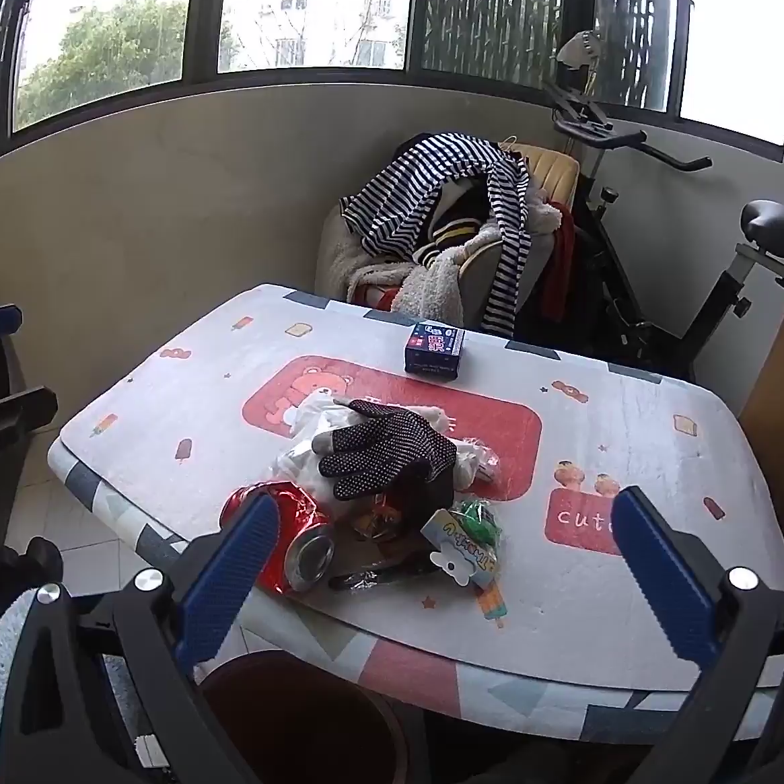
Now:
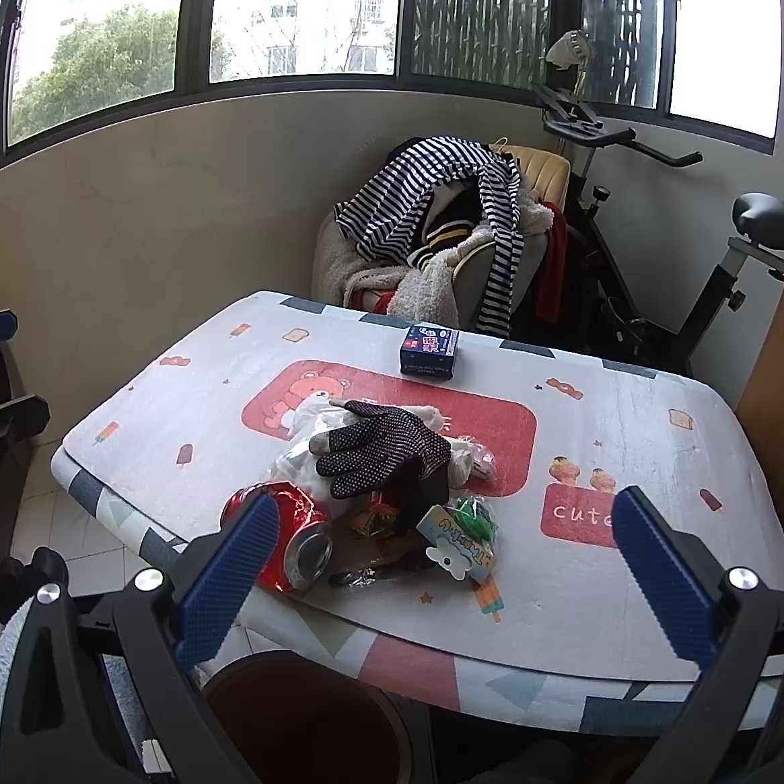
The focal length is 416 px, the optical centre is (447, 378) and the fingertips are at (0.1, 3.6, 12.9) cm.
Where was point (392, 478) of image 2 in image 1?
[397, 481]
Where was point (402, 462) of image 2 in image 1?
[407, 464]
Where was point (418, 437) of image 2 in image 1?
[424, 439]
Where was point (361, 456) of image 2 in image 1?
[365, 457]
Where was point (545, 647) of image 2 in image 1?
[548, 654]
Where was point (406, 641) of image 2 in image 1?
[407, 646]
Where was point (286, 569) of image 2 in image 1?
[286, 571]
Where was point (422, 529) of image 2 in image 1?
[427, 534]
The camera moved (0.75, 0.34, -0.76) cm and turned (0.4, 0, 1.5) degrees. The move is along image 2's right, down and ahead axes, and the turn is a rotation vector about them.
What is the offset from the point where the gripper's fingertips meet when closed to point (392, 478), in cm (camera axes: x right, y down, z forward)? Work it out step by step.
Match in image 1: (397, 481)
Lens distortion: small
Corrected for the turn = (397, 481) rotated by (-0.4, 0, -1.5) degrees = (400, 485)
Shift in x = 400 - 392 = 8 px, too small to triangulate
Depth ~ 34.3 cm
Right of the camera ~ -4.7 cm
Down from the camera ~ 8.5 cm
From the fingertips = (right, down, depth) - fingertips = (-4.7, 8.5, 34.3) - (0.1, 3.6, 12.9) = (-4.8, 4.9, 21.4) cm
Is that point where the fingertips would close? no
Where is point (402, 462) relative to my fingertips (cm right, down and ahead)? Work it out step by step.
Match in image 1: (407, 464)
Lens distortion: small
Corrected for the turn = (407, 464) rotated by (-0.4, 0, -1.5) degrees = (409, 468)
Shift in x = 409 - 402 = 7 px, too small to triangulate
Depth ~ 33.2 cm
Right of the camera = (x - centre x) * depth / focal length = (402 - 447) * 33.2 / 416 = -3.6 cm
Down from the camera = (y - centre y) * depth / focal length = (462 - 378) * 33.2 / 416 = 6.7 cm
From the fingertips = (right, down, depth) - fingertips = (-3.6, 6.7, 33.2) - (0.1, 3.6, 12.9) = (-3.7, 3.1, 20.3) cm
Is that point where the fingertips would close? no
